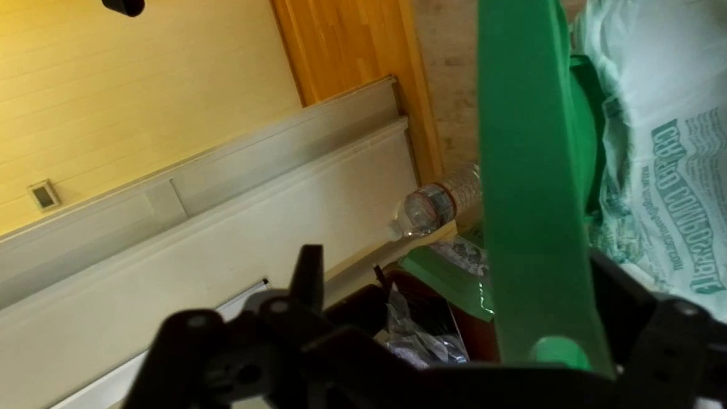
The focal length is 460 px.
Query: Work out how far pixel (x=679, y=106) is from the camera's viewpoint.
Result: 28 cm
Query: closer to camera: pixel (x=318, y=108) or pixel (x=603, y=57)?
Result: pixel (x=603, y=57)
Query: Does pixel (x=719, y=212) lie farther from the camera than pixel (x=159, y=200)? (Y/N)
Result: N
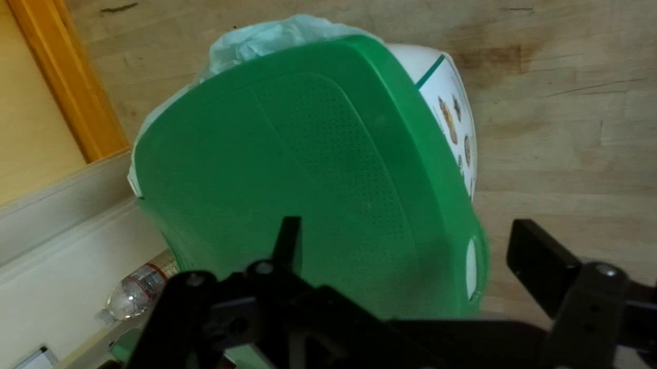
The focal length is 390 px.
Query: Work out how far pixel (x=269, y=94) is from the camera's viewpoint.
Result: 19 cm
Query: closer to camera: pixel (x=335, y=91) or pixel (x=509, y=340)?
Result: pixel (x=509, y=340)
Query: Does pixel (x=167, y=40) lie farther from the camera than pixel (x=222, y=209)? (Y/N)
Result: Y
